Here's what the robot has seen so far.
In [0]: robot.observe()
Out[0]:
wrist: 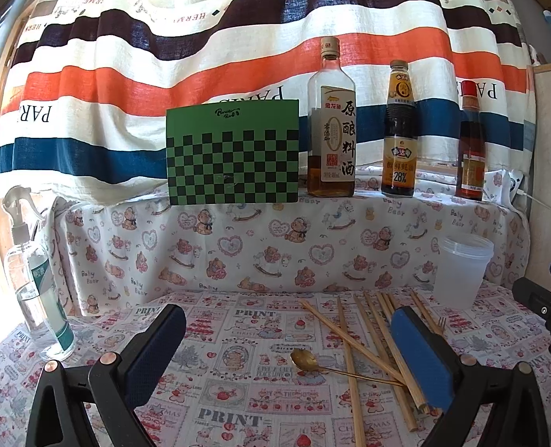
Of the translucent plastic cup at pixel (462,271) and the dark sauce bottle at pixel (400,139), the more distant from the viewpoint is the dark sauce bottle.
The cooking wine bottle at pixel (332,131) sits 12 inches from the camera.
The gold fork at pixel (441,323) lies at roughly 10 inches from the camera.
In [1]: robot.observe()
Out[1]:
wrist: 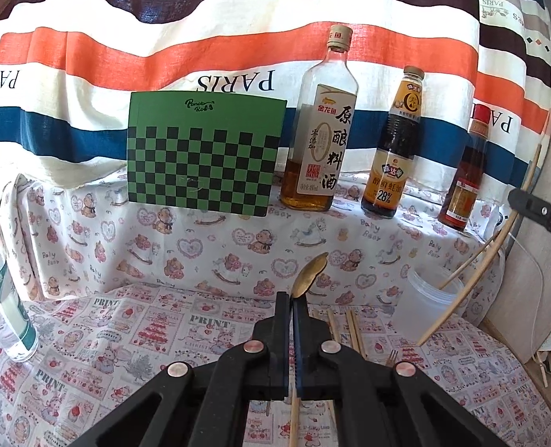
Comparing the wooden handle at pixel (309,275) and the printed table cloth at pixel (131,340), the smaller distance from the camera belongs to the wooden handle.
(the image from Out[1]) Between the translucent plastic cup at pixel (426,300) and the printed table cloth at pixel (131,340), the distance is 15 inches.
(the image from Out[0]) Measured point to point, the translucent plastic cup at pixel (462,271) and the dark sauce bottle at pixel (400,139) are 9 inches apart.
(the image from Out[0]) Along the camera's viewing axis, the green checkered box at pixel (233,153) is 11 inches out.
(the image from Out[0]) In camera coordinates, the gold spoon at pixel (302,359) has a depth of 8 inches.
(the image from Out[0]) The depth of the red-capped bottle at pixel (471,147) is 13 inches.
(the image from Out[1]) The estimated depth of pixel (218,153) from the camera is 9 inches.
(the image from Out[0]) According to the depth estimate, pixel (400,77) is 12 inches from the camera.
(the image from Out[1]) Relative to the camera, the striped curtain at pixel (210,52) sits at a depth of 11 inches.
